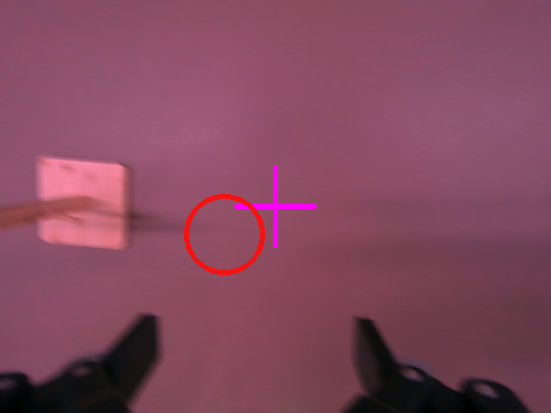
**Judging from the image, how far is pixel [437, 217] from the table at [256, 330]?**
approx. 408mm

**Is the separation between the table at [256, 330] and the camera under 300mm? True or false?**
false

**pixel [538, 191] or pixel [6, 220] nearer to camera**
pixel [6, 220]

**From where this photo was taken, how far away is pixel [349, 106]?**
approx. 596mm

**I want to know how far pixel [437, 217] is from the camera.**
approx. 620mm

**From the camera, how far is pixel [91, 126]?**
approx. 605mm

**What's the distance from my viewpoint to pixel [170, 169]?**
approx. 614mm

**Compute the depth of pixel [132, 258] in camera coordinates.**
approx. 637mm

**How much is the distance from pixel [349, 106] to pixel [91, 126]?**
approx. 470mm

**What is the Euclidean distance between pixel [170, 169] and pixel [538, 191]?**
approx. 681mm

